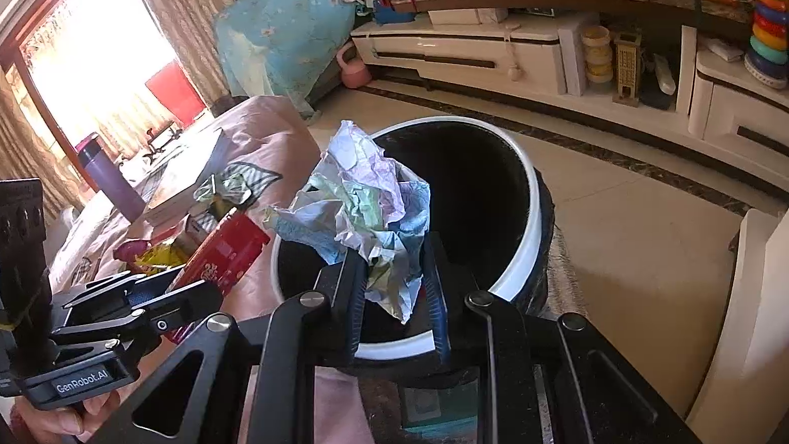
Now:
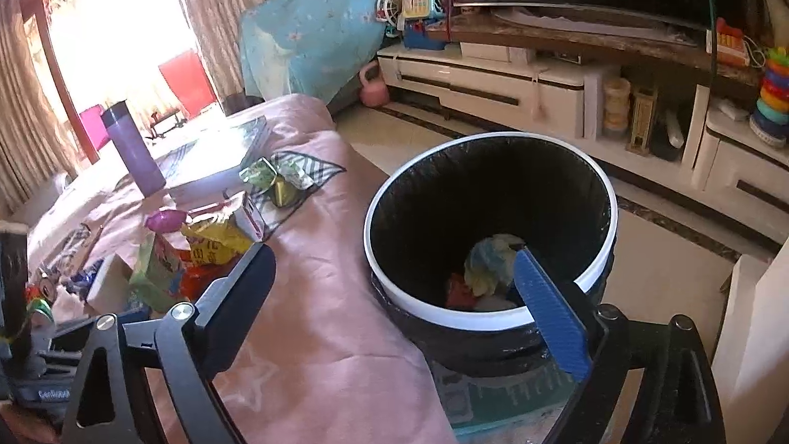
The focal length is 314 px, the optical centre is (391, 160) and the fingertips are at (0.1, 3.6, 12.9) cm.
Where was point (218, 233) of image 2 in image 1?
[163, 260]
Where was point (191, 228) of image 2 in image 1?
[141, 258]
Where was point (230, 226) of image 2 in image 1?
[173, 252]
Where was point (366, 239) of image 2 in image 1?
[272, 256]
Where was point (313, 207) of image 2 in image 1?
[247, 221]
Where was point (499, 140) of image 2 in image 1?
[424, 127]
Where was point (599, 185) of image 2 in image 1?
[522, 170]
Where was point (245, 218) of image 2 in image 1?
[189, 241]
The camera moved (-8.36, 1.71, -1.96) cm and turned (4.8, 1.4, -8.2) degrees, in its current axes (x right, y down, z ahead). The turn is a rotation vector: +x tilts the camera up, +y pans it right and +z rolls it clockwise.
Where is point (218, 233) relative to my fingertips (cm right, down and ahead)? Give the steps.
Match in image 1: (163, 260)
Lens distortion: too large to triangulate
Estimated depth ~ 23.9 cm
Right of the camera ~ -15.2 cm
Down from the camera ~ 6.4 cm
Offset = (right, down, depth) - fingertips = (-15.2, 6.4, 23.9) - (0.1, 3.6, 12.9) = (-15.3, 2.8, 11.0) cm
If I closed now, would that point be between the fingertips? no
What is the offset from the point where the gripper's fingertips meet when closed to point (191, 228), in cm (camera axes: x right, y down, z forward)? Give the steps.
Match in image 1: (141, 258)
Lens distortion: too large to triangulate
Estimated depth ~ 23.8 cm
Right of the camera ~ -18.2 cm
Down from the camera ~ 6.1 cm
Offset = (right, down, depth) - fingertips = (-18.2, 6.1, 23.8) - (0.1, 3.6, 12.9) = (-18.3, 2.5, 10.9) cm
If I closed now, would that point be between the fingertips? no
